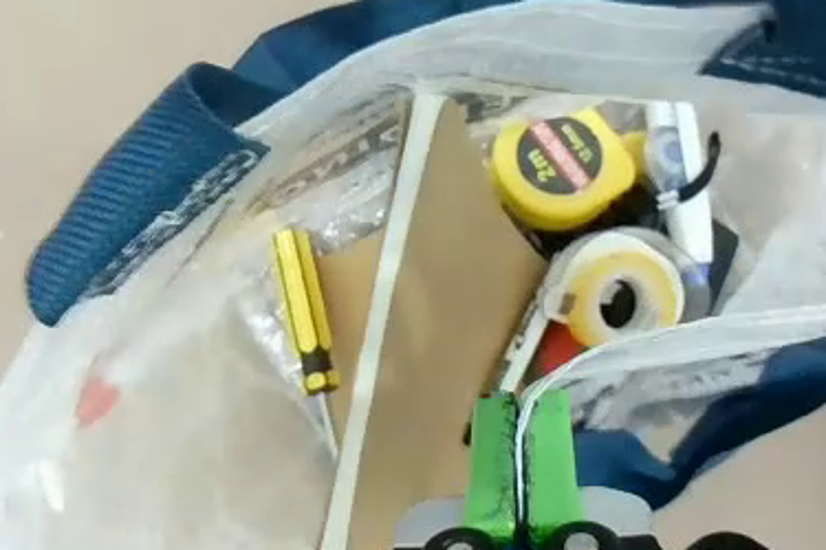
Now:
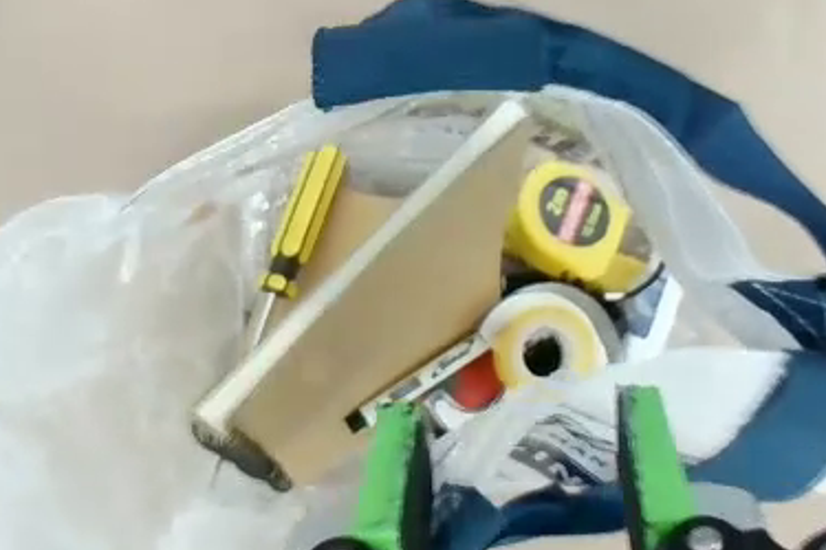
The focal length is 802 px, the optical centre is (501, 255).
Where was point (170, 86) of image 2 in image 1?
[120, 53]
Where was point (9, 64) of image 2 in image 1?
out of view
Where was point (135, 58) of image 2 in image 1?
[85, 31]
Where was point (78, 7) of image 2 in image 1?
out of view
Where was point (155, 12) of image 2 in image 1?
out of view
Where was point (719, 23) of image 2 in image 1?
out of view
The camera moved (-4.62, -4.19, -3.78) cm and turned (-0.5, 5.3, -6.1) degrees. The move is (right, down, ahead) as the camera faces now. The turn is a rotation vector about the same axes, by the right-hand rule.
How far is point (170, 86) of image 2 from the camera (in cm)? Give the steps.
Match in image 1: (120, 53)
Lens distortion: too large to triangulate
Depth ≈ 40.3 cm
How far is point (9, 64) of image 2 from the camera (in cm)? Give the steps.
Match in image 1: out of view, so can't triangulate
Depth ≈ 38.1 cm
